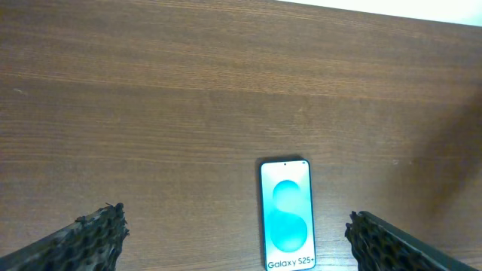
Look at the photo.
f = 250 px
How much more forward travel do the fingers need to be level with the phone at 285,176? -> 0.220 metres.
